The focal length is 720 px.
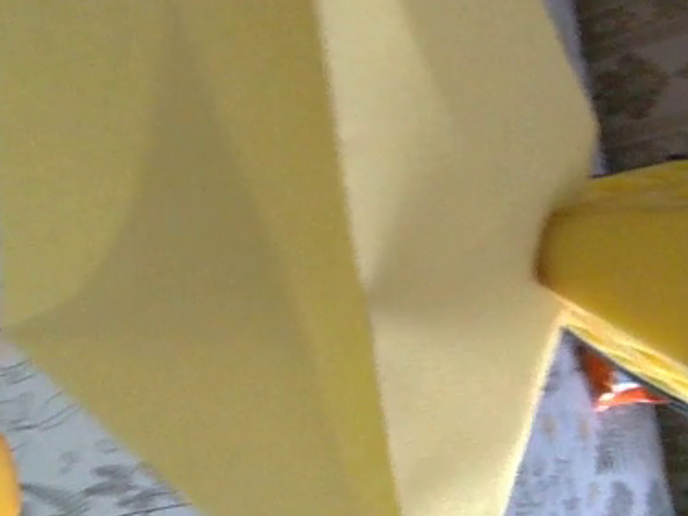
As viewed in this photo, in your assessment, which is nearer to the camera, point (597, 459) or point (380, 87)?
point (380, 87)

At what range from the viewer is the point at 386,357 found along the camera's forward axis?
0.13 m

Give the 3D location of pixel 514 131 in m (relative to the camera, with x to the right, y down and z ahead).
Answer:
(0.031, -0.023, 0.129)

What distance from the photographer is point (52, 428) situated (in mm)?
218

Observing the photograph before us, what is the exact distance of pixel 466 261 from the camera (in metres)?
0.13

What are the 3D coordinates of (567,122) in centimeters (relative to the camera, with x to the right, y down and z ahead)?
(4.3, -2.6, 13.4)

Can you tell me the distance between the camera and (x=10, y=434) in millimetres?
208

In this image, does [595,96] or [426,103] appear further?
[595,96]

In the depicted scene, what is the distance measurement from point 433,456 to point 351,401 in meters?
0.02

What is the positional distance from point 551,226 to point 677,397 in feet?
0.17

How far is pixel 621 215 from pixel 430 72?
0.147 feet

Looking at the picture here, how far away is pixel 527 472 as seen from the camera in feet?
1.48

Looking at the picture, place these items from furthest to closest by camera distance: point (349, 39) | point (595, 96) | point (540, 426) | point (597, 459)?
point (595, 96) → point (597, 459) → point (540, 426) → point (349, 39)

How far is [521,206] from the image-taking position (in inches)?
5.28

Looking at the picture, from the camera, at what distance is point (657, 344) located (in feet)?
0.42

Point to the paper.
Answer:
(266,160)

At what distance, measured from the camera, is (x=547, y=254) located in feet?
0.45
